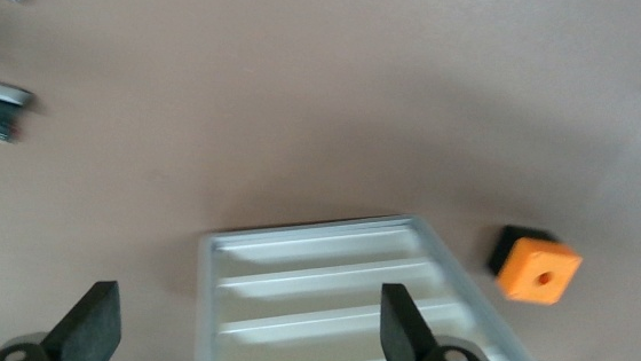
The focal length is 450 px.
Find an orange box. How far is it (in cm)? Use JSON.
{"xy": [538, 272], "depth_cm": 59.0}
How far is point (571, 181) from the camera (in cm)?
60.3
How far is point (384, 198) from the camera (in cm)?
58.5
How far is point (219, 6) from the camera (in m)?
0.47
